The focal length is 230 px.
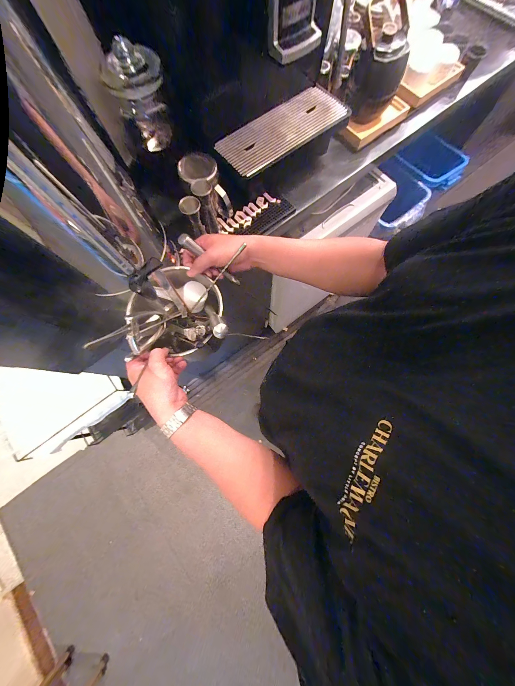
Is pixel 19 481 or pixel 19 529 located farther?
pixel 19 481

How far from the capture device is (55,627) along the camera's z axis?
3.635ft

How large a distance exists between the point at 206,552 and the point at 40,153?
162.7cm

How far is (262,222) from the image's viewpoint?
0.602m

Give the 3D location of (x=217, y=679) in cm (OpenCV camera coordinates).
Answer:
(-19.7, 165.1, 111.2)

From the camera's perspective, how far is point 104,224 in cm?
36.1

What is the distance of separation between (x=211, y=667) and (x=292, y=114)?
88.93 inches

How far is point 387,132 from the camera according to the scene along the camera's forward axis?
653 millimetres

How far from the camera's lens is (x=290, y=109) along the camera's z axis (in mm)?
540

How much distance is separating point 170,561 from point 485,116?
2.578 metres

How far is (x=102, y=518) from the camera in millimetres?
1246

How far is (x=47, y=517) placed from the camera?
1208 mm

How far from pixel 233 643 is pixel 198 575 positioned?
1.171 ft

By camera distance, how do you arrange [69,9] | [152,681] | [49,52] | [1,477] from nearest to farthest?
1. [49,52]
2. [69,9]
3. [152,681]
4. [1,477]

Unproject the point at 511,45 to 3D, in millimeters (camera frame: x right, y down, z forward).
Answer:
(773, -907, 690)

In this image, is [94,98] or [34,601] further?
[34,601]

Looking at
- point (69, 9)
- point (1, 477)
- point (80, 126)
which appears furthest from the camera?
point (1, 477)

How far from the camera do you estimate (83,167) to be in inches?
11.78

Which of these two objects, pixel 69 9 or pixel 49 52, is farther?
pixel 69 9

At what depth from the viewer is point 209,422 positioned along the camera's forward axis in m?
0.351

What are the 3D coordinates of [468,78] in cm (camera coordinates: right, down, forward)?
(64.1, -80.3, 68.7)

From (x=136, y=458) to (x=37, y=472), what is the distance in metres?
0.697

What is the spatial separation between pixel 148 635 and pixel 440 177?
2657 mm
